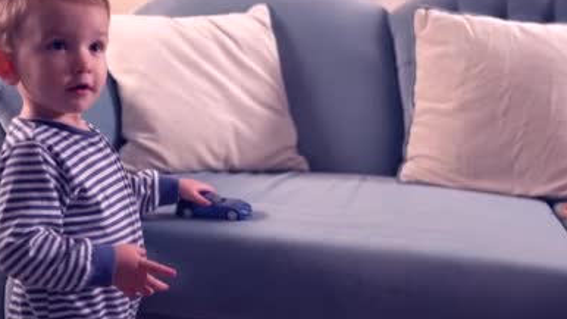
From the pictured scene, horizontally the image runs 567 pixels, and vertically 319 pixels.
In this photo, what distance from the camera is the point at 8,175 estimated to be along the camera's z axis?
3.62ft

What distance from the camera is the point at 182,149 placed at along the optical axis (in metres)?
1.81

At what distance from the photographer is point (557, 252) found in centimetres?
144

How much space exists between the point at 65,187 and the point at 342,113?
1037 millimetres

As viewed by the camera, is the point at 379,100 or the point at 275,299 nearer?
the point at 275,299

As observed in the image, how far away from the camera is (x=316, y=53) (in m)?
2.08

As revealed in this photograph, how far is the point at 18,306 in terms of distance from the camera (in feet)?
3.95

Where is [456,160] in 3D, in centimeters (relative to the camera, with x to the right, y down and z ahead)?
(40, 0, 186)

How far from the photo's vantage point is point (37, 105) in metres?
1.16

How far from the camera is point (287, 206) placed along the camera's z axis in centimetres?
164

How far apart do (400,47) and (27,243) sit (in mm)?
1291

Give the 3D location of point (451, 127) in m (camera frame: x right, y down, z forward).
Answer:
(0.39, -0.08, 1.87)

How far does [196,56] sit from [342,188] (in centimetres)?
48

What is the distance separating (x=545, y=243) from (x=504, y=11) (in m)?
0.84

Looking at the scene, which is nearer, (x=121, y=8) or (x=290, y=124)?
(x=290, y=124)

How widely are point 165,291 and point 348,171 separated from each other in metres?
0.71

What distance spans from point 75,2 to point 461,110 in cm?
102

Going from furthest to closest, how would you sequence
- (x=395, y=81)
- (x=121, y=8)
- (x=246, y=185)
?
1. (x=121, y=8)
2. (x=395, y=81)
3. (x=246, y=185)

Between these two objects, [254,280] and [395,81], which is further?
[395,81]

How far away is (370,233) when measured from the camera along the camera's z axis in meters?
1.49

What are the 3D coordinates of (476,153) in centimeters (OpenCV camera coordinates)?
(45, -1, 184)

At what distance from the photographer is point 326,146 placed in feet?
6.70

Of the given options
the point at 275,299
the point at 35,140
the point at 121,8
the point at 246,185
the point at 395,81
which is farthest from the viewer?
the point at 121,8
